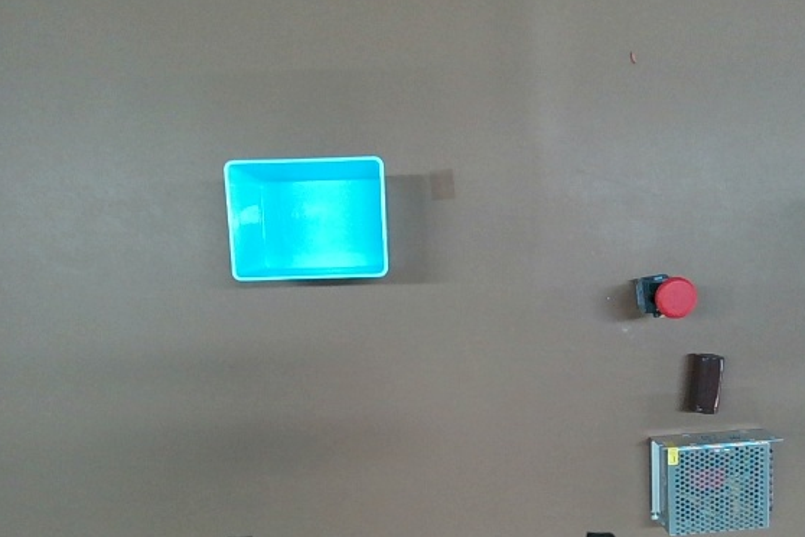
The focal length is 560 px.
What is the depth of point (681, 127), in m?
0.569
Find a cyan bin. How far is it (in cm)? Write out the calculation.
Location: (306, 220)
Edge pixels: (228, 221), (385, 216)
Apparent size = √((385 − 228)² + (221 − 216)²) = 157 px
Physical size ≈ 15.2 cm
Depth = focal length × physical size / apparent size = 560 × 15.2 / 157 = 54.2 cm
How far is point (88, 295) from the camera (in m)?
0.581
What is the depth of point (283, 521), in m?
0.617
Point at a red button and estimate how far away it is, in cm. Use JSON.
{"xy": [674, 296], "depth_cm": 51.6}
